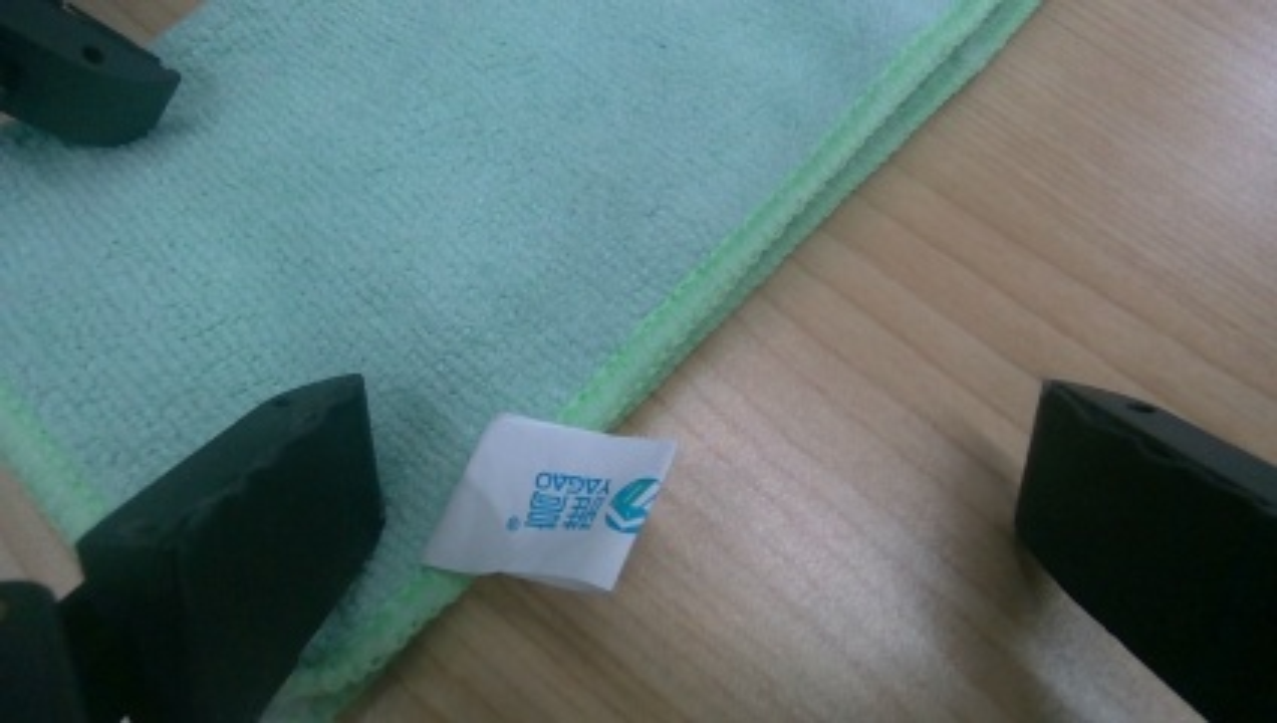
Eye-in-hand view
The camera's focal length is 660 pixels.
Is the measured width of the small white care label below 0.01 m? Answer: No
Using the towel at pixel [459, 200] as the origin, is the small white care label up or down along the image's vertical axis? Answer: Down
